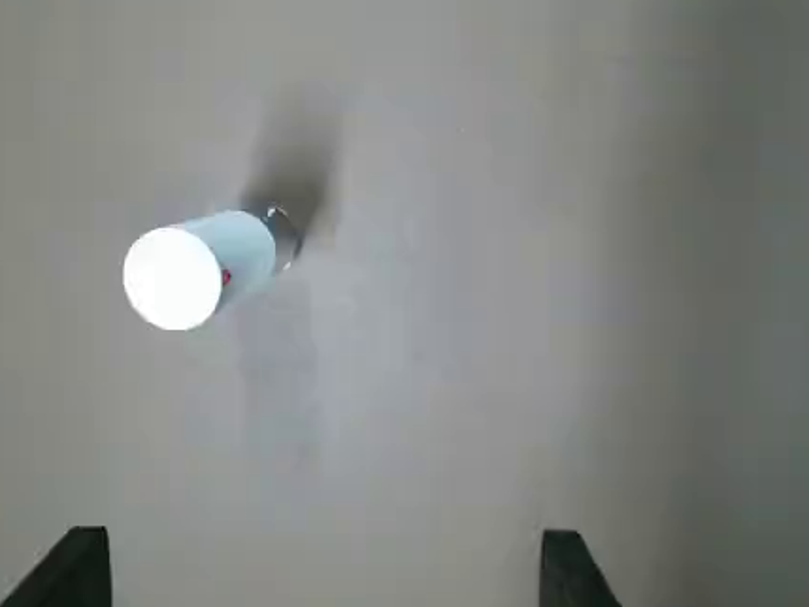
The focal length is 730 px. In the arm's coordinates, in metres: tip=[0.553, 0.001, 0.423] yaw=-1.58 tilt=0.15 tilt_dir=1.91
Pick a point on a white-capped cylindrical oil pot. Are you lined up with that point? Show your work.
White-capped cylindrical oil pot: at (187, 268)
Where the gripper would land: (442, 272)
Offset right in the image ≈ -0.134 m
Offset up in the image ≈ 0.024 m
Image right, in the arm's axes = (cos(yaw), sin(yaw)) = (cos(-1.58), sin(-1.58)) = (-0.009, -1.000)
Image up, in the arm's axes = (-sin(yaw), cos(yaw)) = (1.000, -0.009)
Move = offset right · image right + offset up · image up = -0.134 · (-0.009, -1.000) + 0.024 · (1.000, -0.009) = (0.025, 0.134) m
Goal = tip + move = (0.553, 0.001) + (0.025, 0.134) = (0.578, 0.135) m
Length of the move = √(0.025² + 0.134²) = 0.136 m
Lined up (within 0.02 m)? 0.136 ≥ 0.02, so no
